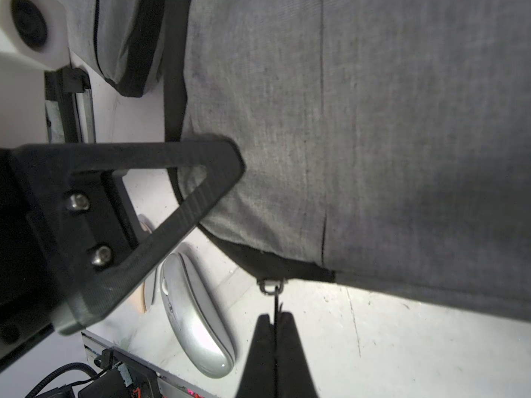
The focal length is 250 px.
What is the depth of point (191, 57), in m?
0.12
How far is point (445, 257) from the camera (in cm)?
8.8
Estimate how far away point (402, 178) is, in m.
0.08
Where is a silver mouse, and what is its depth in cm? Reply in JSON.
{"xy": [194, 322], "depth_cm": 21.2}
